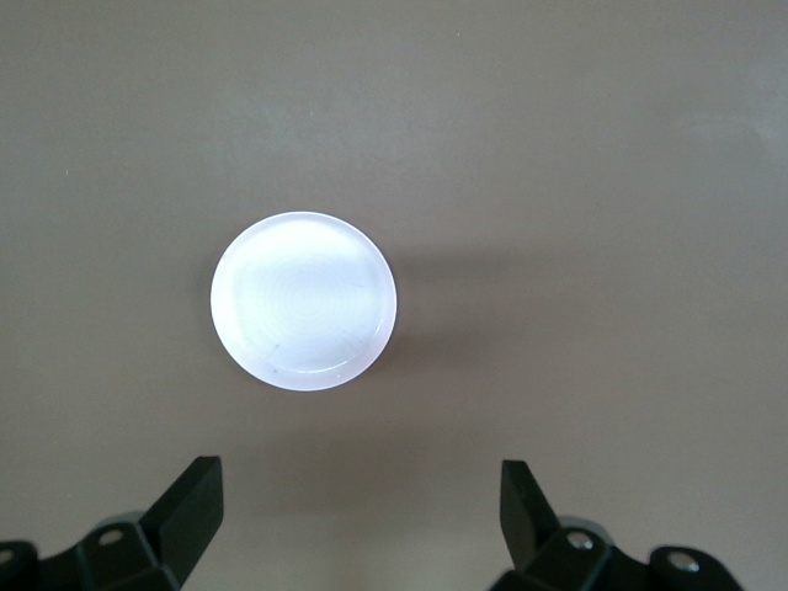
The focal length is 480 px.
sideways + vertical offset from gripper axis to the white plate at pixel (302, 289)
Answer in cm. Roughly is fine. left by 8 cm; up by 3 cm
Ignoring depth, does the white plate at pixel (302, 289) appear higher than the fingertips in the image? yes
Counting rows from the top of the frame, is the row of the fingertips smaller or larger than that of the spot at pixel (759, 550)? smaller
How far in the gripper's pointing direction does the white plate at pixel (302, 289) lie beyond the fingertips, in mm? 329 mm
